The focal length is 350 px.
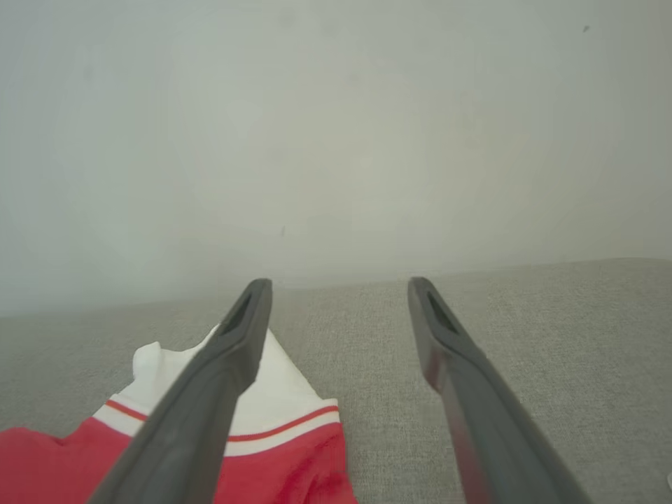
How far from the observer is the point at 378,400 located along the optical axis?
19.5 centimetres

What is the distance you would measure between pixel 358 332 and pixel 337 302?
48mm

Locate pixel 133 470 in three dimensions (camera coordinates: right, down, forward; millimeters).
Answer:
(-33, 36, 56)

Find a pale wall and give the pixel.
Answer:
[353, 141]

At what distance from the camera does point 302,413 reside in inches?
7.19

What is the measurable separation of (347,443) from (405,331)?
92 millimetres

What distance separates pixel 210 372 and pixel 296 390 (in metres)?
0.132

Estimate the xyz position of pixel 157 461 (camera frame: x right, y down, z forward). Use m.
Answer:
(-0.030, 0.036, 0.059)

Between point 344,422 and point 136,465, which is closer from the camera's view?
point 136,465

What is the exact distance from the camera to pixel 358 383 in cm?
20.8

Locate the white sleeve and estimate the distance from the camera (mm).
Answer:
[283,400], 193 mm

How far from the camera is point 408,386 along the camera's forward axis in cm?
20.0

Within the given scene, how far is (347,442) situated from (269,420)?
0.140 ft

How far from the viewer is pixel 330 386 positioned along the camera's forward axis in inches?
8.24

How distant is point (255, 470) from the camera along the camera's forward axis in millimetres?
162

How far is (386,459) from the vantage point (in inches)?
6.48

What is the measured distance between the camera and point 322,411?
18.0cm
